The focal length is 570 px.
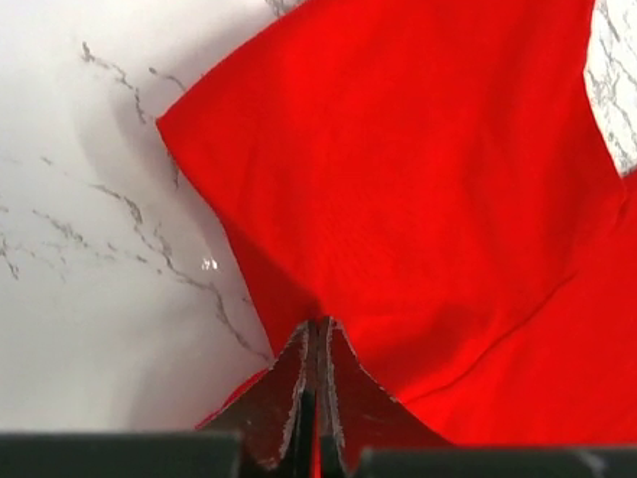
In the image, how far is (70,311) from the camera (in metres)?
0.14

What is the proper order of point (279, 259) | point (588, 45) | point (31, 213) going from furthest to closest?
point (588, 45)
point (279, 259)
point (31, 213)

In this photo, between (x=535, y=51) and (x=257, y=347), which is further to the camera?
(x=535, y=51)

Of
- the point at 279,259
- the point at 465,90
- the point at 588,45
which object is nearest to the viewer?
the point at 279,259

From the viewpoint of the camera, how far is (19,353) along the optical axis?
0.453 feet

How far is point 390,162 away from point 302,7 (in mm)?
54

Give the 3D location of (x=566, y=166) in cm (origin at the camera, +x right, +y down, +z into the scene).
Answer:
(9.6, -2.8, 21.9)

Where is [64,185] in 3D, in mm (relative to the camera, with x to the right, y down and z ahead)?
(-62, -13, 139)

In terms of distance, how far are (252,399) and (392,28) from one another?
5.04 inches

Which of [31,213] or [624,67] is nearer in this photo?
[31,213]

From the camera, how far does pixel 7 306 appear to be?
136mm

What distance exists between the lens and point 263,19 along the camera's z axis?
15.8 centimetres

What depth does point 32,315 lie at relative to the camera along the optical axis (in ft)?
0.46

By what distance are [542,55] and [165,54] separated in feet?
0.44

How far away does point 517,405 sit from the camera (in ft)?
0.73

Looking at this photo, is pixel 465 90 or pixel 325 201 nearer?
pixel 325 201

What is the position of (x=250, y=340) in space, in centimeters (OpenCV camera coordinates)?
(-2.0, 3.0, 16.8)

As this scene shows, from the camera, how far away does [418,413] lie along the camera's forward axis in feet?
0.65

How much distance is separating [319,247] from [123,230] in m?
0.06

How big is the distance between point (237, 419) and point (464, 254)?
5.39 inches

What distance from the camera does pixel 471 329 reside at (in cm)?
20.5

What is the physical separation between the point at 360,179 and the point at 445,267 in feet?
0.15

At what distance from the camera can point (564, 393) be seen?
236mm
